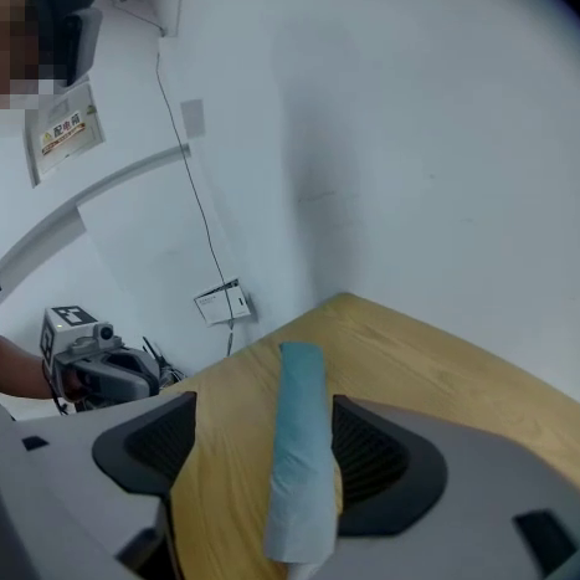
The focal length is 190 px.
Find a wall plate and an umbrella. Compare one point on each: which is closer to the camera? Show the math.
Wall plate: pixel (221, 302), depth: about 108.2 cm
Umbrella: pixel (302, 457), depth: about 14.6 cm
Depths: 14.6 < 108.2
Closer: umbrella
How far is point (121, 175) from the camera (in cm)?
68.9
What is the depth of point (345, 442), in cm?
6.8
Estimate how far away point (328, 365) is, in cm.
29.6
